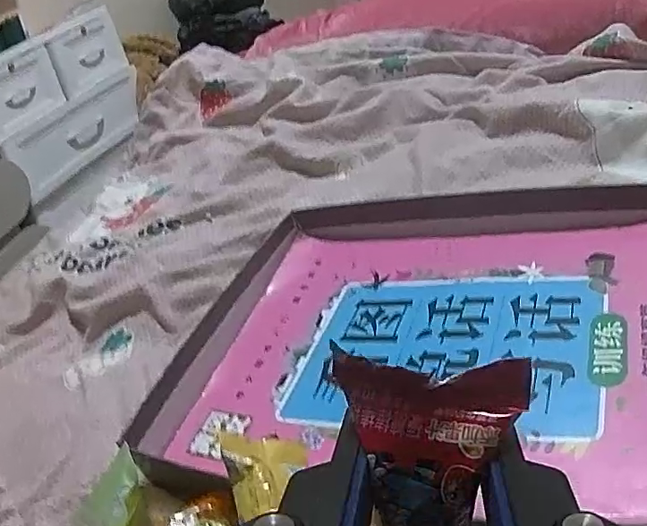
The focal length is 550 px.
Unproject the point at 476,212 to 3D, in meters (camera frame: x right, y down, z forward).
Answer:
(0.103, -0.035, 0.361)

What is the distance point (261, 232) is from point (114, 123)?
4.405 ft

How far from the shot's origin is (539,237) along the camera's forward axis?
0.34 m

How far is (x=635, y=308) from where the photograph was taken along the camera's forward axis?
10.08 inches

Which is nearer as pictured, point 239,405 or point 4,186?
point 239,405

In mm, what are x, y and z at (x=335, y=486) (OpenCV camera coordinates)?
(1, 39, 90)

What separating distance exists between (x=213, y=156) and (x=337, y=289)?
32.6 cm

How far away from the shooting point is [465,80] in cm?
59.4

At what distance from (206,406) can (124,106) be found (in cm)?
152.9

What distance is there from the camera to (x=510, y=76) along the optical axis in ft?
1.79

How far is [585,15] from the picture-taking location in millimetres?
592

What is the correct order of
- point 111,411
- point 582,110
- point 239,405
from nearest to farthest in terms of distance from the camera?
point 239,405, point 111,411, point 582,110

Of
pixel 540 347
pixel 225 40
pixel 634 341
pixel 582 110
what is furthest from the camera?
pixel 225 40

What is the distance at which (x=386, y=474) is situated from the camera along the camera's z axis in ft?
0.35

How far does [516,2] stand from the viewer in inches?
25.59

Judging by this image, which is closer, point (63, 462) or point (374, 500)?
point (374, 500)

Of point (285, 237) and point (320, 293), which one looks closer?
point (320, 293)

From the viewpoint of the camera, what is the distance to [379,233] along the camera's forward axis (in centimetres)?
40.2

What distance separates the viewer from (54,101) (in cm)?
140.9

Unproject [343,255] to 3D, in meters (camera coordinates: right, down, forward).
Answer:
(0.014, -0.005, 0.399)

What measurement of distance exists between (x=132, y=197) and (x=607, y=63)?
57.3 cm

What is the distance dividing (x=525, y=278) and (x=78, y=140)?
1492mm

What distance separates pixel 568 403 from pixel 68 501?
0.932 feet
